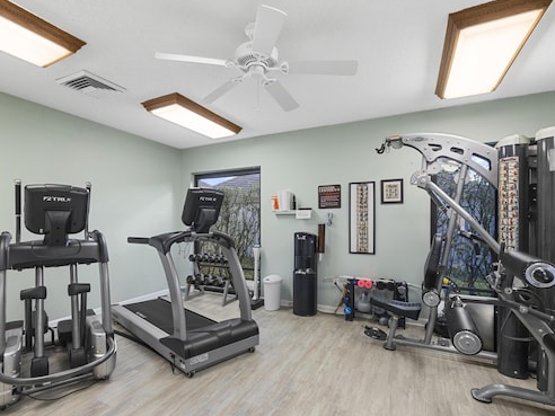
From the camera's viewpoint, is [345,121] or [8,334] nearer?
[8,334]

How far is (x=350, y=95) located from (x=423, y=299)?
7.33ft

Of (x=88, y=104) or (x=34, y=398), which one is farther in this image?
(x=88, y=104)

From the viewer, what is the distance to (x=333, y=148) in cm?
439

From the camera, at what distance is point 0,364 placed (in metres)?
1.83

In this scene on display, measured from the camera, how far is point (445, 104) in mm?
3680

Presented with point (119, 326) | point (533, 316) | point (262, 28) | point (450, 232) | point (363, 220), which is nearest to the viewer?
point (262, 28)

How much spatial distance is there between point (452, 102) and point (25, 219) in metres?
4.39

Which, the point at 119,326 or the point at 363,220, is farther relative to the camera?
the point at 363,220

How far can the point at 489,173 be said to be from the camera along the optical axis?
2849mm

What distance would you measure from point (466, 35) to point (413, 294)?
2.86 metres

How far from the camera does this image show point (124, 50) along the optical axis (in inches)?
90.8

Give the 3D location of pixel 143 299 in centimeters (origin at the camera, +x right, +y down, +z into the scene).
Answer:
(-220, 150, 456)

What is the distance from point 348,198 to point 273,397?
9.20ft

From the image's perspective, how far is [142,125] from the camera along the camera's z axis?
4.15m

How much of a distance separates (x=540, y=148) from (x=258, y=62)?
2.29m

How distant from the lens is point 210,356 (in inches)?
98.4

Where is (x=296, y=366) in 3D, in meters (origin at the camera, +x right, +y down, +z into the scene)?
(0.16, 1.44, 2.62)

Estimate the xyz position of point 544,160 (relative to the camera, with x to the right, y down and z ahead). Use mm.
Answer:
(2039, -358, 2461)

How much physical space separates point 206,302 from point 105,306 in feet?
7.86

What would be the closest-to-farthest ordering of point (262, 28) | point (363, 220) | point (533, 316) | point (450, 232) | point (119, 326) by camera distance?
point (262, 28), point (533, 316), point (450, 232), point (119, 326), point (363, 220)

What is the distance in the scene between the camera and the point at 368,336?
329 cm

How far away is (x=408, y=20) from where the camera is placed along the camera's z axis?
2120mm
